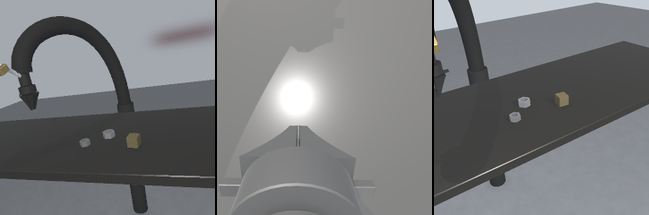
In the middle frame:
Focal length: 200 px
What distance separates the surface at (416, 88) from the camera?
~31 cm.
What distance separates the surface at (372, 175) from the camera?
~37 cm.
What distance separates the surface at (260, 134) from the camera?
~32 cm.
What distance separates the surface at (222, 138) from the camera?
~31 cm.
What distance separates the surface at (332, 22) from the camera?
~26 cm.
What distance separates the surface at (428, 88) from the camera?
~31 cm.
